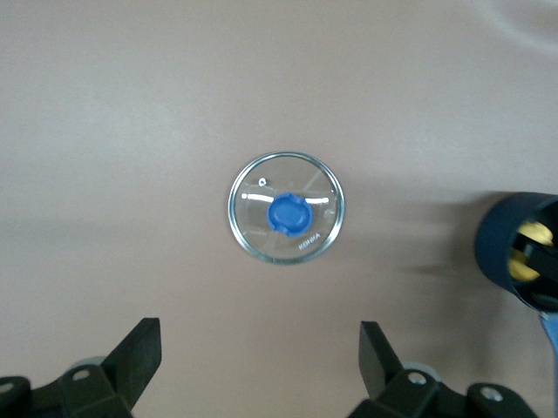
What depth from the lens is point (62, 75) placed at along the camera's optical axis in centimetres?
46.5

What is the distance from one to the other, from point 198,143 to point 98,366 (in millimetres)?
413

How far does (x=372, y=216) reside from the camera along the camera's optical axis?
1.705 feet

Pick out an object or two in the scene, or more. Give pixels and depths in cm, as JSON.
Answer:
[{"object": "pot", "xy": [510, 252], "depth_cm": 49.3}, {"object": "lid", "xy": [286, 209], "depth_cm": 45.3}]

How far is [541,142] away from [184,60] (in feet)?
1.796

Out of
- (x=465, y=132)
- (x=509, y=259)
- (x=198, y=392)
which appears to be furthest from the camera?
(x=198, y=392)

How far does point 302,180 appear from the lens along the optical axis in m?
0.505

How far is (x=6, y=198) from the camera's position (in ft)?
1.603

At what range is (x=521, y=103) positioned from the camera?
503 mm

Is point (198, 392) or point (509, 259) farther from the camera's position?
point (198, 392)

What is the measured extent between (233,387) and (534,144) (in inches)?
24.16

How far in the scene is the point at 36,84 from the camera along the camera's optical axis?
46.5 cm

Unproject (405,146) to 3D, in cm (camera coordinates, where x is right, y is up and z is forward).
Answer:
(18.6, 9.9, 50.5)

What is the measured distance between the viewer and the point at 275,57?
1.561ft

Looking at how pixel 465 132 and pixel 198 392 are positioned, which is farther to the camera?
pixel 198 392

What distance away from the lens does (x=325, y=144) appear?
0.499 m

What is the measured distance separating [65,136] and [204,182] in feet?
0.675

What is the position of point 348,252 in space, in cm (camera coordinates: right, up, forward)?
(10.4, -6.1, 52.7)
